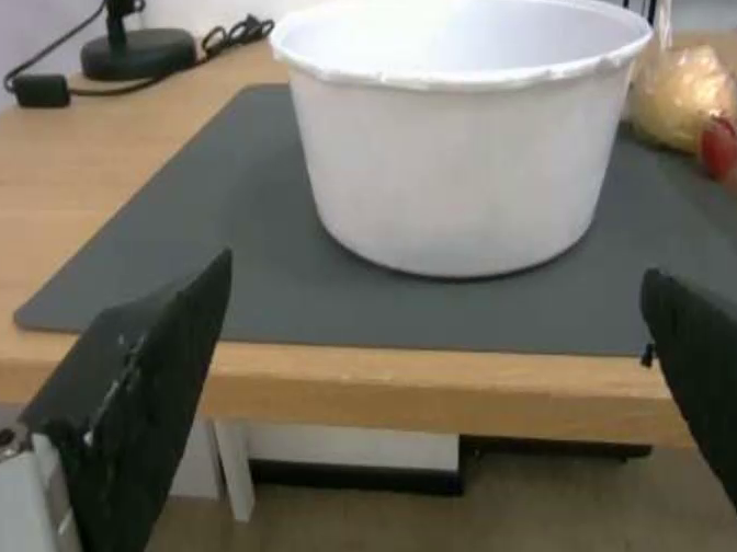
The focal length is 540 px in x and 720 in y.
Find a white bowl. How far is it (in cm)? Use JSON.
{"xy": [457, 111], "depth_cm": 25.9}
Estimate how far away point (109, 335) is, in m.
0.090
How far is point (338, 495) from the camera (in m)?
1.280
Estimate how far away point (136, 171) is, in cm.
45.9
